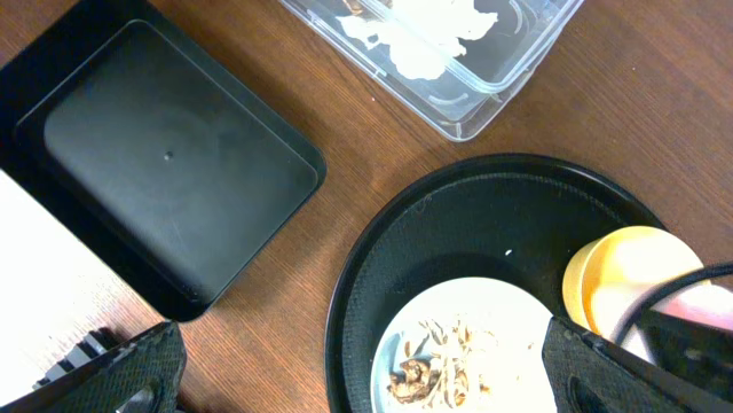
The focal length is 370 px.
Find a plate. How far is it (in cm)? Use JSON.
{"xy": [499, 308], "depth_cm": 34.6}
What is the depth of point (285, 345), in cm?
33.8
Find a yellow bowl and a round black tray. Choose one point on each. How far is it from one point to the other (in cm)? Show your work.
Yellow bowl: pixel (639, 257), depth ≈ 34.0 cm
Round black tray: pixel (497, 217), depth ≈ 36.5 cm
Difference in the image plane ≈ 12.9 cm
Depth difference = 36.5 - 34.0 = 2.5 cm
Distance = √(difference in the image plane² + depth difference²) = √(12.9² + 2.5²) = 13.1 cm
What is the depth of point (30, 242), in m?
0.333
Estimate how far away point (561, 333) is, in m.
0.088
